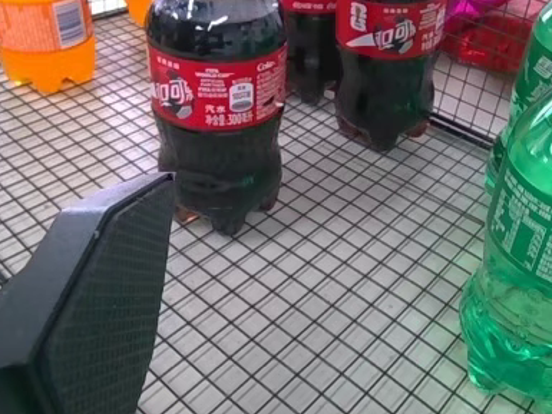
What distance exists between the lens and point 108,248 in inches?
2.92

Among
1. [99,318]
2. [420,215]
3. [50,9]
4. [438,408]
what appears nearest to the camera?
[99,318]

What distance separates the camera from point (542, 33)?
0.248 m

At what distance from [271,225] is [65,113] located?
0.170 m

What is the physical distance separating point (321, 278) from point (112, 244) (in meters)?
0.206

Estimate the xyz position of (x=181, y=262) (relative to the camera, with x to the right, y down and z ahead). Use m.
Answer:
(-0.045, 0.026, 0.280)

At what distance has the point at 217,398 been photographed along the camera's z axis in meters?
0.227

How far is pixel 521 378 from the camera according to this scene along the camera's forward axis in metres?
0.214

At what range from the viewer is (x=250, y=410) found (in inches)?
8.79

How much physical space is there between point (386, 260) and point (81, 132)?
8.12 inches

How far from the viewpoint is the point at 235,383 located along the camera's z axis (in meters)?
0.232

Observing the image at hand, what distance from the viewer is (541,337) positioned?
197 millimetres

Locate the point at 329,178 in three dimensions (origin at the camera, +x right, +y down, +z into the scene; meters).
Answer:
(0.032, -0.017, 0.334)

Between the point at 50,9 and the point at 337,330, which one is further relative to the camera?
the point at 50,9

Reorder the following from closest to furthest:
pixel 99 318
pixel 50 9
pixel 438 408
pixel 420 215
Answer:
pixel 99 318
pixel 438 408
pixel 420 215
pixel 50 9

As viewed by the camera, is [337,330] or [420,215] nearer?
[337,330]

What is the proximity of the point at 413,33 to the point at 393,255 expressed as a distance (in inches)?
4.72

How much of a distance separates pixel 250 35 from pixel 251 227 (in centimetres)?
10.5

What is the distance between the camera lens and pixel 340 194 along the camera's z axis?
0.323 metres

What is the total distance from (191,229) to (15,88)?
19.6cm

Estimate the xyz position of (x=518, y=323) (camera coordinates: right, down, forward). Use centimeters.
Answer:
(8.5, 4.1, 19.6)

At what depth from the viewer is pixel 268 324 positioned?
25.4 centimetres

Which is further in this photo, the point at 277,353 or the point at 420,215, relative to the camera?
the point at 420,215
